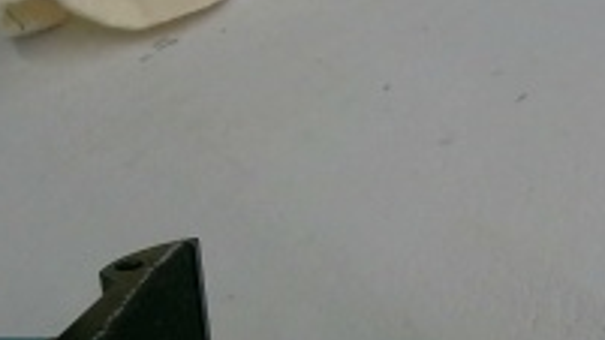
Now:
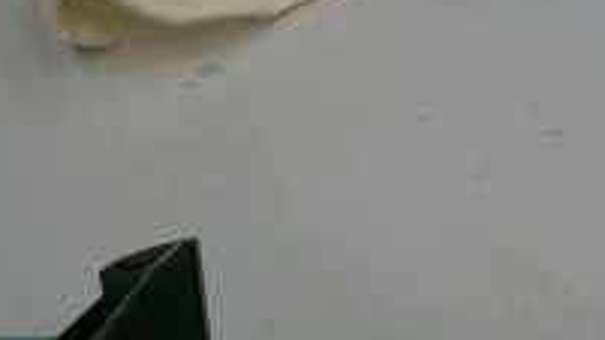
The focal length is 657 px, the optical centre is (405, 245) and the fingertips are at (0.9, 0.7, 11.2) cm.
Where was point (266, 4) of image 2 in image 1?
out of view
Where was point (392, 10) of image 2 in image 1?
out of view
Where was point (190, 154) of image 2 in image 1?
[147, 129]
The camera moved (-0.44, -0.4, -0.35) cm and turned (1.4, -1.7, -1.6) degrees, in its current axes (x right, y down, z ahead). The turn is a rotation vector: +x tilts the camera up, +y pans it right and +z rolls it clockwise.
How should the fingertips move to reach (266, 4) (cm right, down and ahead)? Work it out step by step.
Same point in image 1: out of view, so can't triangulate
Estimated depth ≈ 25.2 cm
Right of the camera = (x − centre x) × depth / focal length = (266 − 405) × 25.2 / 657 = -5.3 cm
Down from the camera = (y − centre y) × depth / focal length = (4 − 245) × 25.2 / 657 = -9.2 cm
Offset = (right, down, depth) − fingertips = (-5.3, -9.2, 25.2) − (0.9, 0.7, 11.2) = (-6.2, -9.9, 14.0) cm
Between the fingers? no
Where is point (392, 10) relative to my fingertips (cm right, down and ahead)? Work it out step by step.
Same point in image 1: out of view, so can't triangulate
Estimated depth ≈ 26.3 cm
Right of the camera = (x − centre x) × depth / focal length = (392 − 405) × 26.3 / 657 = -0.5 cm
Down from the camera = (y − centre y) × depth / focal length = (10 − 245) × 26.3 / 657 = -9.4 cm
Offset = (right, down, depth) − fingertips = (-0.5, -9.4, 26.3) − (0.9, 0.7, 11.2) = (-1.4, -10.1, 15.1) cm
Between the fingers? no
